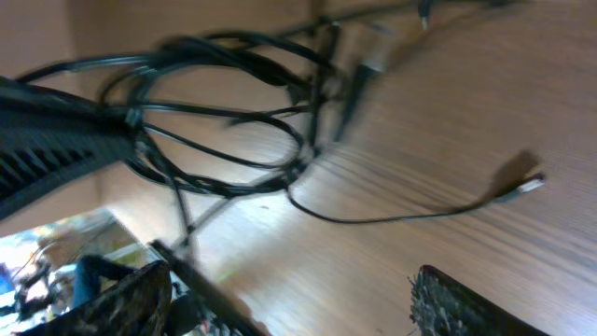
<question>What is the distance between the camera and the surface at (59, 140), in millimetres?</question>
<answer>Approx. 106 mm.</answer>
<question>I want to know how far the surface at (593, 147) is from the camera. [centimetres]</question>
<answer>Approx. 18.5 cm.</answer>
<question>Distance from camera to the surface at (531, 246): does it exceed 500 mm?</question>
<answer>No.</answer>
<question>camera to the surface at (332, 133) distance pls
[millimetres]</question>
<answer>Approx. 308 mm.</answer>
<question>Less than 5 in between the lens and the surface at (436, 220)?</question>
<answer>No.</answer>
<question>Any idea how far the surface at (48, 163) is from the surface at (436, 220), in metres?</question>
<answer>Approx. 0.265 m.</answer>
